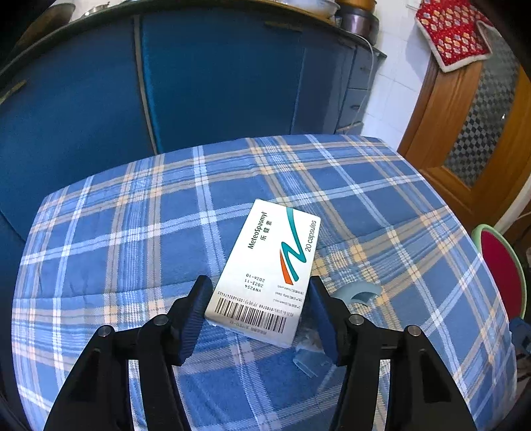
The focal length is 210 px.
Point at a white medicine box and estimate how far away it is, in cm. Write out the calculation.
Location: (268, 269)
Edge pixels: (228, 258), (307, 285)
Size in the image = √((307 - 228)² + (285 - 258)²) = 83 px
Actual size ≈ 4.8 cm
Distance = focal length × actual size / size in the image = 210 × 4.8 / 83 = 12.1 cm
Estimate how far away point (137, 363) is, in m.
0.089
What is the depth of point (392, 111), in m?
0.913
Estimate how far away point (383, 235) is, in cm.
16.1
